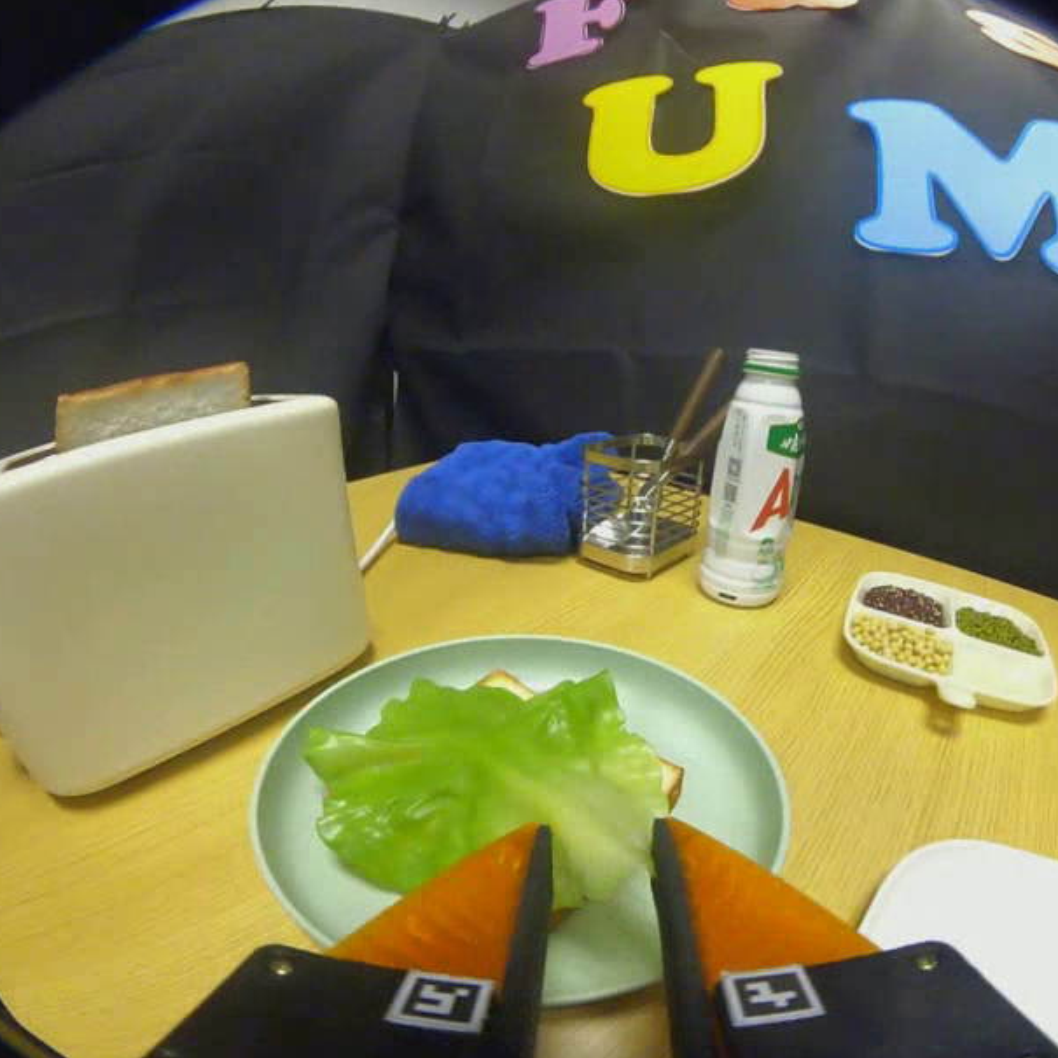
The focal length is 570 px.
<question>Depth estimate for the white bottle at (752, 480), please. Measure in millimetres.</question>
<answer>364</answer>
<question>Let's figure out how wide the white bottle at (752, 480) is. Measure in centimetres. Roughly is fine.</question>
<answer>6</answer>
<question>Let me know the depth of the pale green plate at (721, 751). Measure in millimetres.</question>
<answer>243</answer>
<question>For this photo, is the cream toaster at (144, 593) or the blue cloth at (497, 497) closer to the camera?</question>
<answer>cream toaster</answer>
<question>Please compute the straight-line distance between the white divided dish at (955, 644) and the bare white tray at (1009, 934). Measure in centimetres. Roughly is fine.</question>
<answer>24</answer>
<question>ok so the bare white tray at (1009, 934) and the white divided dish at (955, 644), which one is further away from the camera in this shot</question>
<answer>white divided dish</answer>
